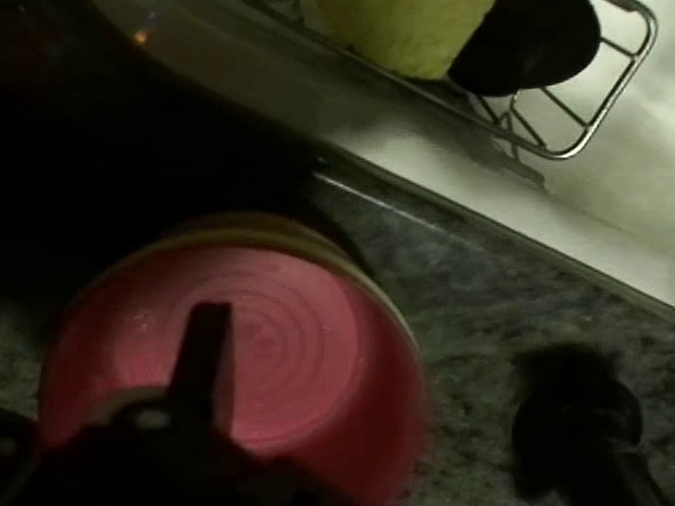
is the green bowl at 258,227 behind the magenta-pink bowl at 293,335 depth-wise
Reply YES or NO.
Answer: NO.
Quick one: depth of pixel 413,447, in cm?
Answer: 27.3 cm.
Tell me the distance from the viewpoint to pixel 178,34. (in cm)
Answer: 29.5 cm.
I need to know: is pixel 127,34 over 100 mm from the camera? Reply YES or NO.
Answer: YES.
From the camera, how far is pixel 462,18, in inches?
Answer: 12.7 in.
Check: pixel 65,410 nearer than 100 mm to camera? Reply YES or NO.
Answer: NO.
